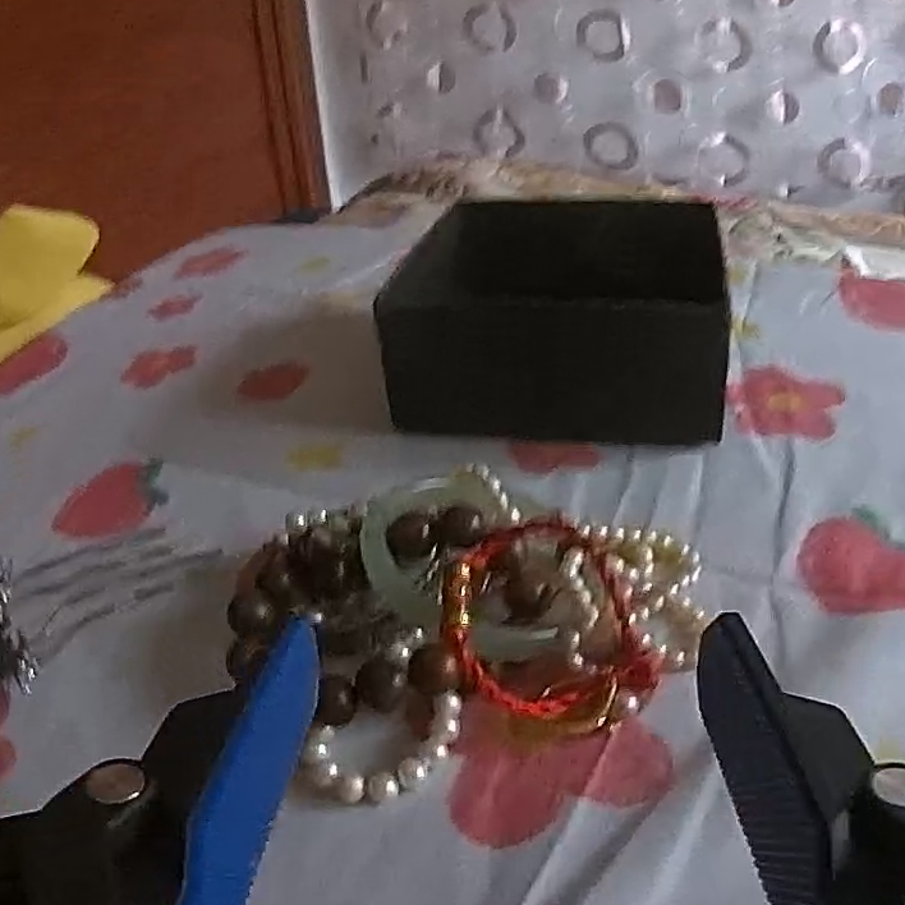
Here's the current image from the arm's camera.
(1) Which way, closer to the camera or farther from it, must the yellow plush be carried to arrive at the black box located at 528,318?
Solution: closer
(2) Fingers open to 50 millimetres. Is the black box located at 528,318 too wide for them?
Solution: yes
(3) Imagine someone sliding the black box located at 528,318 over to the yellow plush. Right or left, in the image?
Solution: left
